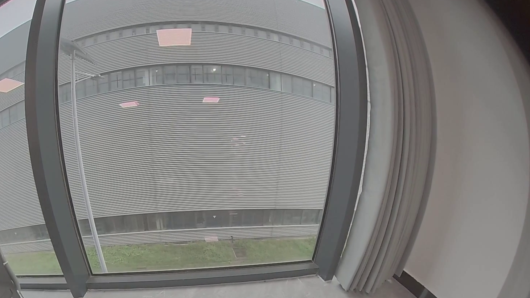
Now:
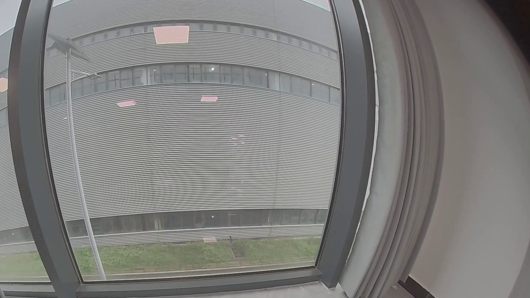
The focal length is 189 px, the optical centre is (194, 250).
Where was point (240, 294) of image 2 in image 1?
[241, 285]
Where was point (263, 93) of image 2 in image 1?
[264, 94]
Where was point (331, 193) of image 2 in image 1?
[326, 192]
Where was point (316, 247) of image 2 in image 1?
[314, 244]
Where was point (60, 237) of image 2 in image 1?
[72, 232]
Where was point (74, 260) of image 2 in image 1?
[84, 253]
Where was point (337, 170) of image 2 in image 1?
[332, 169]
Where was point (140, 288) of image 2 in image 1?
[147, 279]
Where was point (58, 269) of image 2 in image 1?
[70, 261]
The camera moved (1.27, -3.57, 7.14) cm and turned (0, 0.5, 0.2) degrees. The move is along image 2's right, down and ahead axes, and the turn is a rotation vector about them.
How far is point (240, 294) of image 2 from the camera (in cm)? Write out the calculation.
Same point in image 1: (241, 285)
Lens distortion: small
With the camera's turn undone = (241, 285) rotated by (0, -0.5, -0.2) degrees = (239, 285)
Shift in y = 285 − 294 = -9 px, too small to triangulate
Depth by eye ≈ 97.1 cm
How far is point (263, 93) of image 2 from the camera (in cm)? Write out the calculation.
Same point in image 1: (264, 94)
Lens distortion: too large to triangulate
Depth by eye ≈ 64.6 cm
